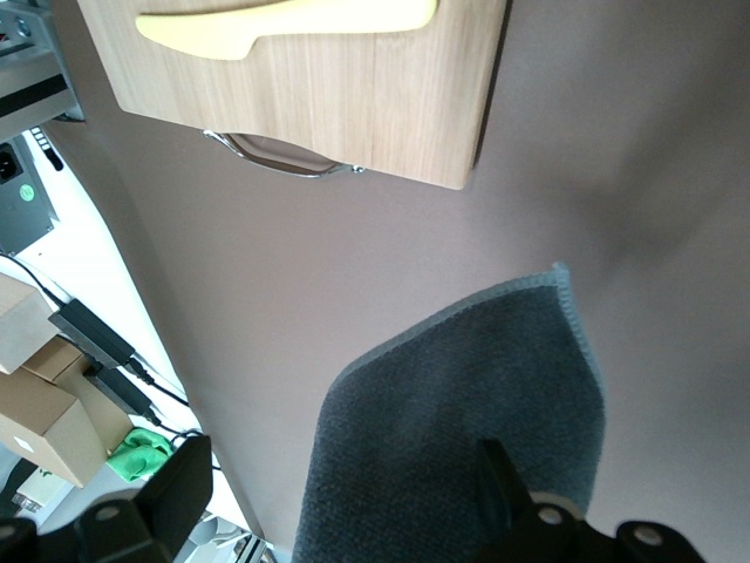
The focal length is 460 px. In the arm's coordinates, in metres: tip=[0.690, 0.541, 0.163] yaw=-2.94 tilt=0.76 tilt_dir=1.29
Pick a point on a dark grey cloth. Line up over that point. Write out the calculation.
Dark grey cloth: pixel (500, 366)
Going straight down, the gripper lands at: (348, 448)
Error right in the picture ≈ 0.043 m
Error up in the picture ≈ 0.020 m
Picture right, in the arm's axes = (cos(yaw), sin(yaw)) = (cos(-2.94), sin(-2.94)) = (-0.980, -0.200)
Picture up, in the arm's axes = (-sin(yaw), cos(yaw)) = (0.200, -0.980)
Move = error right × picture right + error up × picture up = 0.043 × (-0.980, -0.200) + 0.020 × (0.200, -0.980) = (-0.038, -0.028) m
New position = tip + move = (0.690, 0.541) + (-0.038, -0.028) = (0.652, 0.513) m
Length of the move = √((-0.038)² + (-0.028)²) = 0.047 m
Already lined up (within 0.02 m)? 0.047 ≥ 0.02, so no
